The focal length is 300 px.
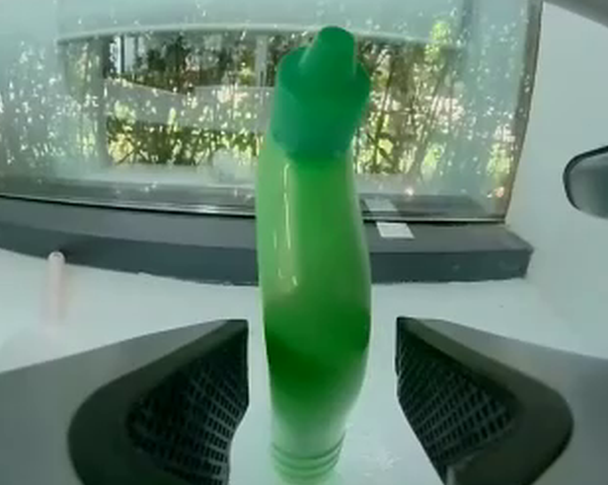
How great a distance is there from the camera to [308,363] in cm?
10.5

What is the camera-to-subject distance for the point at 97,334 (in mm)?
256

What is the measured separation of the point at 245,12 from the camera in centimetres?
36.6

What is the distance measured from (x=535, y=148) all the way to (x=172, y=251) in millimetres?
463

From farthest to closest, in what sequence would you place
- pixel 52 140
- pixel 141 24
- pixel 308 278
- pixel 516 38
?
pixel 52 140 → pixel 141 24 → pixel 516 38 → pixel 308 278

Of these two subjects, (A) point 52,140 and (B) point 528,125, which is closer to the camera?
(B) point 528,125

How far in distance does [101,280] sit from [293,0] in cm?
46.0

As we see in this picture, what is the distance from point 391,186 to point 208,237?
294mm

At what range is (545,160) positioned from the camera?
29.6 centimetres

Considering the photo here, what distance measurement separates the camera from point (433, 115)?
408 millimetres

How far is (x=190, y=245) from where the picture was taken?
31.9 cm

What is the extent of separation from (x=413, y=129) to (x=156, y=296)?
16.62 inches

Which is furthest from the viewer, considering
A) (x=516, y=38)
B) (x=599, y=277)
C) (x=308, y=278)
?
(x=516, y=38)

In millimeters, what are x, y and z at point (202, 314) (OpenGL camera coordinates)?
(-101, -73, -296)

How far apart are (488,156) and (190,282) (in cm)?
44.1

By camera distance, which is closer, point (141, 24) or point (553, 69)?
point (553, 69)

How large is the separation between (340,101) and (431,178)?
409mm

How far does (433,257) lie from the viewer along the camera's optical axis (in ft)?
1.072

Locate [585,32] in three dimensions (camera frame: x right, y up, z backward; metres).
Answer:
(0.317, 0.220, -0.195)

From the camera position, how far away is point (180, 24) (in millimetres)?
377

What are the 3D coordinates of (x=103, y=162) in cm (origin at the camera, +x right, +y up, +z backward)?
(-36.4, 12.9, -47.5)

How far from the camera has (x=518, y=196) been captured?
350 mm
